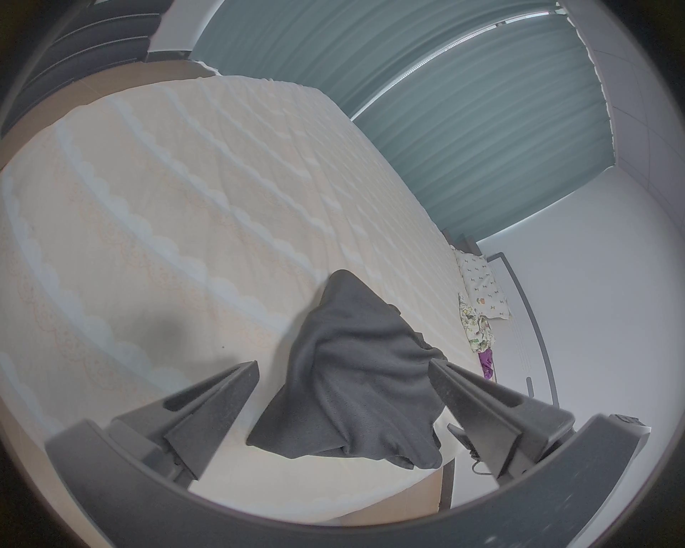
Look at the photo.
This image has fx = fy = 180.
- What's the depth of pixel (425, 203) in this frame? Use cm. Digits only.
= 161
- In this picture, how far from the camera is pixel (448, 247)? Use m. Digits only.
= 1.47
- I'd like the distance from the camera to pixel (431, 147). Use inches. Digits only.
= 48
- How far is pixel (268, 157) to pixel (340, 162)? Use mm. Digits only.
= 251
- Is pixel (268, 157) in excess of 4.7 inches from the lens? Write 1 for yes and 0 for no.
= 1
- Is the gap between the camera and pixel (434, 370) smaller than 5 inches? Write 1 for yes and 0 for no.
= 1
